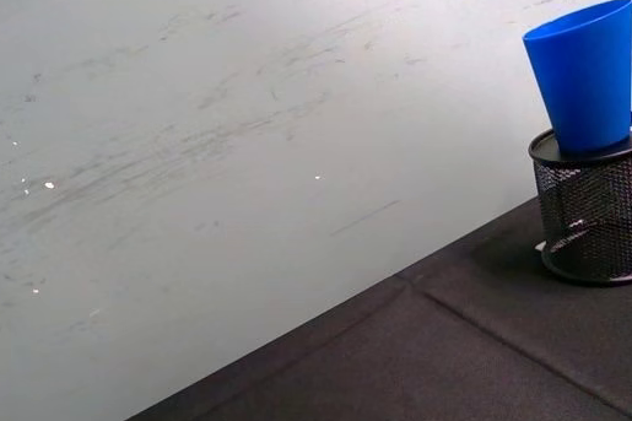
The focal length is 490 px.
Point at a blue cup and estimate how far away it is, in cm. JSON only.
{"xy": [579, 53], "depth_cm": 29.4}
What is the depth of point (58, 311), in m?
0.656
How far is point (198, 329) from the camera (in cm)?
72.8
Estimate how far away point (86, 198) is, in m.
0.623
